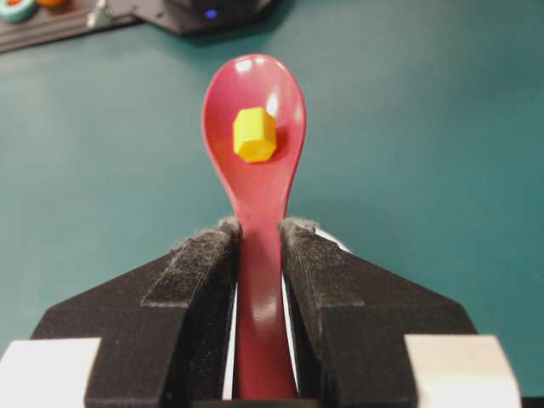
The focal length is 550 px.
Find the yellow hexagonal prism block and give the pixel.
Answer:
(253, 135)

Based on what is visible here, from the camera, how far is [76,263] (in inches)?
19.40

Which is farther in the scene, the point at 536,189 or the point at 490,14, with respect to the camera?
the point at 490,14

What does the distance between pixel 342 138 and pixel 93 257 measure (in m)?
0.26

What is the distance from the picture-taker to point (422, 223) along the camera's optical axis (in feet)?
1.53

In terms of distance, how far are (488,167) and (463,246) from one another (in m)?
0.08

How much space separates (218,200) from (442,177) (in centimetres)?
20.1

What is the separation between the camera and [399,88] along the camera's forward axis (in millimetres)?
549

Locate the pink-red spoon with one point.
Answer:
[256, 170]

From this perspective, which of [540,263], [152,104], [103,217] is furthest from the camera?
[152,104]

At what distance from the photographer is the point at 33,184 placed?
548 millimetres

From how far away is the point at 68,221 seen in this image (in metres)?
0.52

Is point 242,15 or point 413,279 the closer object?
point 413,279

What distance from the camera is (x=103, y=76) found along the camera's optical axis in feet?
2.03

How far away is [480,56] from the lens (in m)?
0.56

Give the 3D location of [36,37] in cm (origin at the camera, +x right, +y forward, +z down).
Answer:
(-28.0, 66.6, -21.0)

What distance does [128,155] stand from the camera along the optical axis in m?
0.55

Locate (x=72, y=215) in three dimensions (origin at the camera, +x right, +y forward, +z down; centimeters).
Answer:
(-18.5, 52.2, 0.3)

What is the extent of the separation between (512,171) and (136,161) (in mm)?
350
